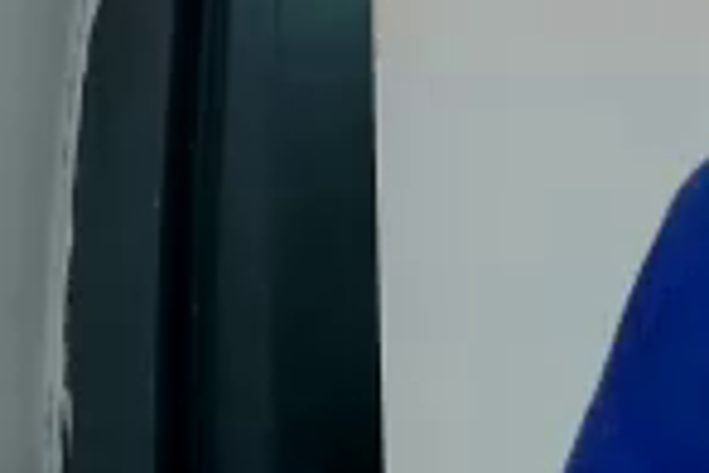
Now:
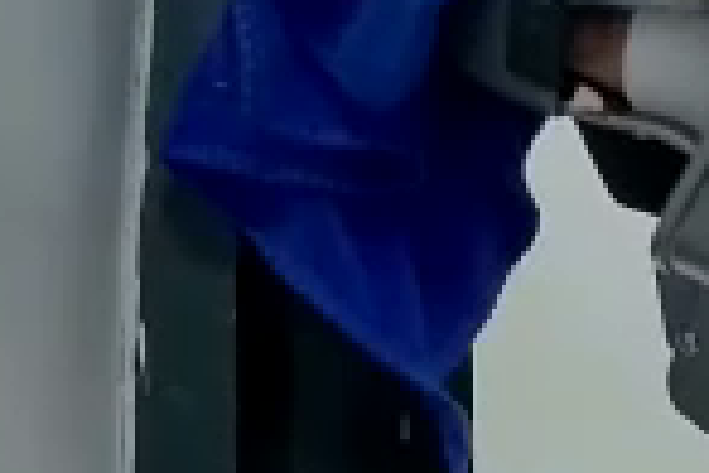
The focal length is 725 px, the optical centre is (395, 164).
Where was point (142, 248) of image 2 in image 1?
[67, 315]
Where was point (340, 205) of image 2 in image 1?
moved
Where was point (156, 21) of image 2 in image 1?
[83, 98]
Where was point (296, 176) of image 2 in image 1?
moved
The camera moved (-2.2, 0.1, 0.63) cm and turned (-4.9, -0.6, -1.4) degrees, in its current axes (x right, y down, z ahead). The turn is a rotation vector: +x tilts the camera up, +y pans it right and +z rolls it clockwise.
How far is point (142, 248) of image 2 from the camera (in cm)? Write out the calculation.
Match in image 1: (67, 315)
Lens distortion: too large to triangulate
Depth ~ 18.5 cm
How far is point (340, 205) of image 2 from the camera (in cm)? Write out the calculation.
Match in image 1: it moved, so can't triangulate
Depth ~ 16.6 cm
